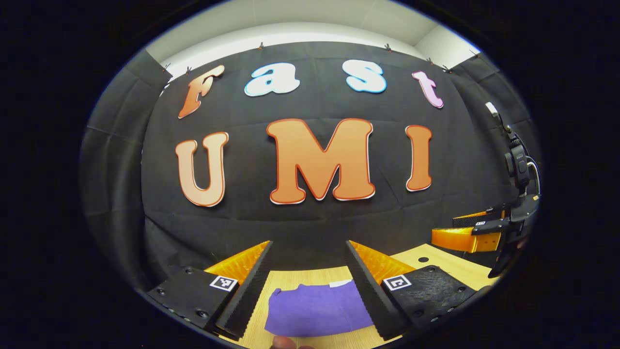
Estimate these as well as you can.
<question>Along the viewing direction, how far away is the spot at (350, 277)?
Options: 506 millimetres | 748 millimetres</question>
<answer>506 millimetres</answer>
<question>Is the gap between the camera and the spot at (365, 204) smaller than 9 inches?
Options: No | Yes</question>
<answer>No</answer>
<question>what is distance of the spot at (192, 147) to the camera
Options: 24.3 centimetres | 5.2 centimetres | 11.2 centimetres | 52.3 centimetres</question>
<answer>52.3 centimetres</answer>
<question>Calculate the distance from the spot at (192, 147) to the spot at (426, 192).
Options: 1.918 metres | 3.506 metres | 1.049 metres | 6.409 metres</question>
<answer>1.049 metres</answer>
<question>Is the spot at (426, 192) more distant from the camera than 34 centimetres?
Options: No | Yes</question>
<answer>Yes</answer>
